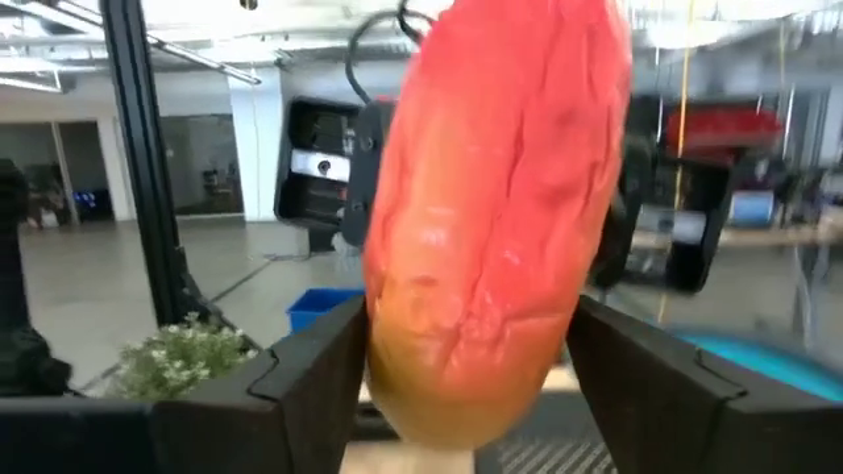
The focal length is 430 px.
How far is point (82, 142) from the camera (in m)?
4.597
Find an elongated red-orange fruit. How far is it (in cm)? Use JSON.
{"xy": [502, 165], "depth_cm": 8.2}
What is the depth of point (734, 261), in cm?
409.3
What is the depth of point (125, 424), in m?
0.035
